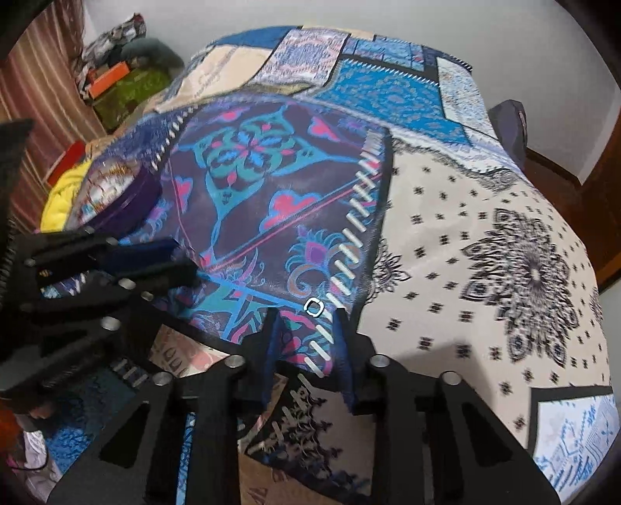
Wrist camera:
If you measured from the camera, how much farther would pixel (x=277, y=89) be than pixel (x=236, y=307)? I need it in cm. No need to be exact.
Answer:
roughly 14 centimetres
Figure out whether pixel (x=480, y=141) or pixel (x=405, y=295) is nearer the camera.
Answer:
pixel (x=405, y=295)
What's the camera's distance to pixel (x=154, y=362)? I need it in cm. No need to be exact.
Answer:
roughly 11 centimetres
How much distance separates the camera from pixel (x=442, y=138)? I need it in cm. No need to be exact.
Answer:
roughly 27 centimetres
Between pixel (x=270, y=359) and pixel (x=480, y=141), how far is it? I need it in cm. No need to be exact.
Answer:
roughly 43 centimetres
